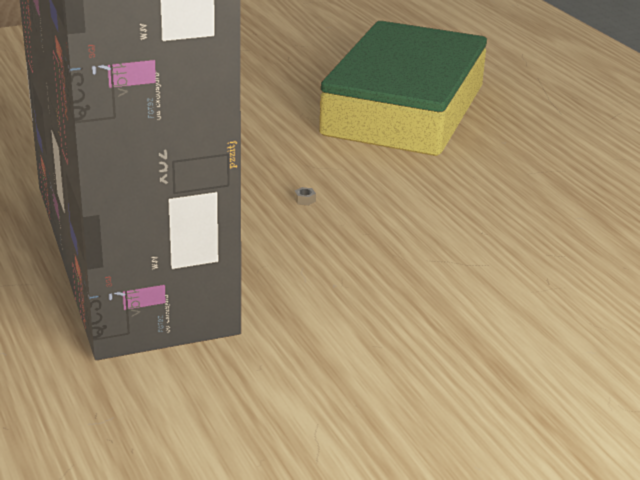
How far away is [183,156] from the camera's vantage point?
43.5 cm

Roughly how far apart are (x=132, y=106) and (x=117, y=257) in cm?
6.3

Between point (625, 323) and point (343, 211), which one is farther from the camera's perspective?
point (343, 211)

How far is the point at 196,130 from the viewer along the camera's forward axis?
1.415 feet

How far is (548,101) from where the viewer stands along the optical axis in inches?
27.73

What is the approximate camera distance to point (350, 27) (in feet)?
2.633

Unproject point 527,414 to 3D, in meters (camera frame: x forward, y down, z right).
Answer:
(0.447, 0.067, 0.080)

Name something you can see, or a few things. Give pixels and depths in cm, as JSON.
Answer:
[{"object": "nut", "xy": [305, 196], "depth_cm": 58.1}]

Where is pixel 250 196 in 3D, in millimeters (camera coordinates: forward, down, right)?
(590, -22, -35)

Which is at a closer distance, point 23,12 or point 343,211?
point 23,12

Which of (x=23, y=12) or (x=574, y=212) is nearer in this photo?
(x=23, y=12)

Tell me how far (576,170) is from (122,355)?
28.1 centimetres

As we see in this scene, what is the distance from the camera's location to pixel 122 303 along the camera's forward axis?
18.03 inches

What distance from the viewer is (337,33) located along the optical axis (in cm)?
79.2

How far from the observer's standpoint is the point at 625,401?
1.497ft

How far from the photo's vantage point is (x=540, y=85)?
0.725 metres

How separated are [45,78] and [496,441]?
0.769 feet

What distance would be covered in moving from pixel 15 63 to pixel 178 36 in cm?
35.1
